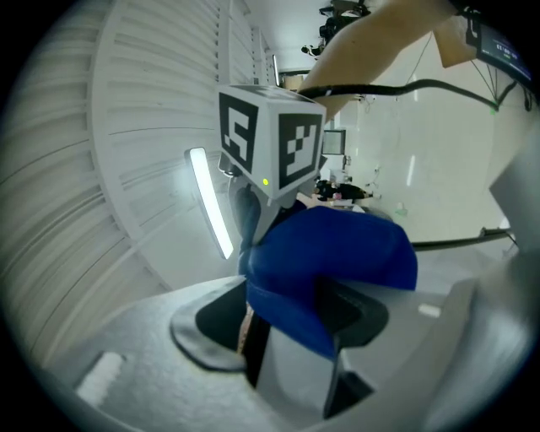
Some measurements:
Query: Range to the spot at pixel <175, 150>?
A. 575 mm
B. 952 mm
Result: B.
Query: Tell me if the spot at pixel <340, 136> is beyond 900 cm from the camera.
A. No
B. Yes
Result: A.
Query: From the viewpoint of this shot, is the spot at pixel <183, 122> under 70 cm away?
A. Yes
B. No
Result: B.
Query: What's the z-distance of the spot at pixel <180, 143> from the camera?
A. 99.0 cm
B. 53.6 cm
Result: A.
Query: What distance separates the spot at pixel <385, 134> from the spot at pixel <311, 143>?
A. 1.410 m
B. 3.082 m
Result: B.
